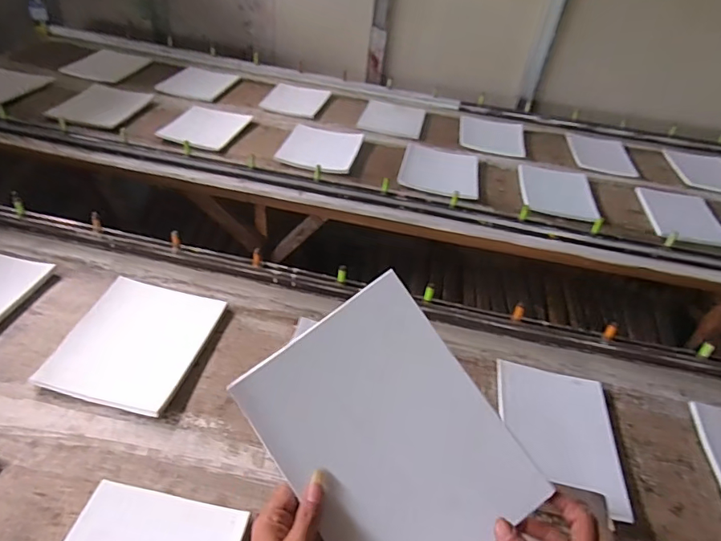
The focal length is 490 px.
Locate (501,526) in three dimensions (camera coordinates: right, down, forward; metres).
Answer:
(0.128, 0.233, 0.447)

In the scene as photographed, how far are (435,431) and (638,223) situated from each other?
108.9 centimetres

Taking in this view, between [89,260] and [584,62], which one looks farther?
[584,62]

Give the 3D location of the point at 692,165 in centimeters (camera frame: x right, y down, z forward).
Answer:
(106.8, -33.7, 158.0)

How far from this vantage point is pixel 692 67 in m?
2.042

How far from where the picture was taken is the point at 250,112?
5.233 ft

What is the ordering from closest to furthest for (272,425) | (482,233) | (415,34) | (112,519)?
(272,425) < (112,519) < (482,233) < (415,34)

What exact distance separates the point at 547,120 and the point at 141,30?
1.689 meters

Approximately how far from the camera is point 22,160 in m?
1.594

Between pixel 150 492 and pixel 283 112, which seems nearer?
pixel 150 492

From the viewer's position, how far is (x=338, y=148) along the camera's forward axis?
143.7cm

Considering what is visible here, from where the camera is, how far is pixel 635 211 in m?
1.376

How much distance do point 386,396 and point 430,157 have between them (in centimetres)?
108.9

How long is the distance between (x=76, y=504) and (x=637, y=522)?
2.646 feet

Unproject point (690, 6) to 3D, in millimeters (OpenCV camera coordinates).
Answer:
(1311, -1047, 1949)

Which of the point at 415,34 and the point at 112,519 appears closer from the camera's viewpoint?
the point at 112,519

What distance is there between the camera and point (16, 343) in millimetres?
853

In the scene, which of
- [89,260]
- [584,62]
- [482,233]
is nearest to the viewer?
[89,260]

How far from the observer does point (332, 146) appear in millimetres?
1439

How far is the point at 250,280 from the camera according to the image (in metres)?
1.039

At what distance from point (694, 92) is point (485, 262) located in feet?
4.183

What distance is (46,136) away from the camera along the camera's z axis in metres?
1.307

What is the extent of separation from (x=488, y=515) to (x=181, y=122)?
52.49 inches
